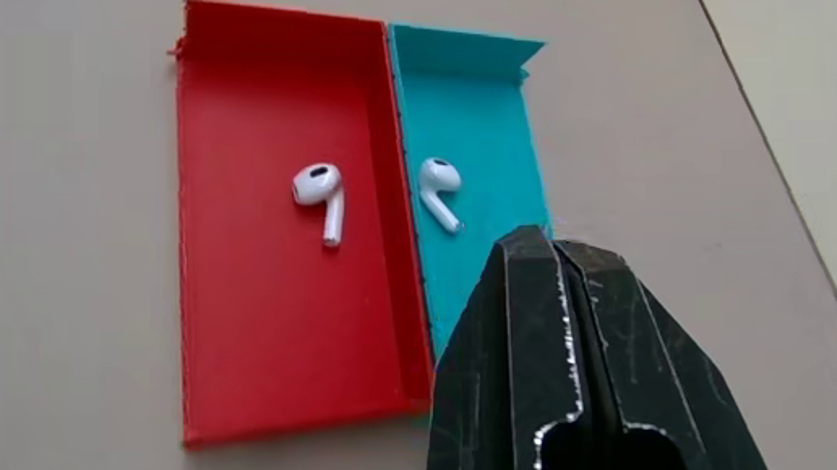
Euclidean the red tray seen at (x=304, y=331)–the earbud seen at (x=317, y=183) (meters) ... 0.051
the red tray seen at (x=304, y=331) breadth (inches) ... 3.0
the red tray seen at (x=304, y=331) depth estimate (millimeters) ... 213
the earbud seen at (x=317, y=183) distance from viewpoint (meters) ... 0.225
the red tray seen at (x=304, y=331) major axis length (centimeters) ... 14.3
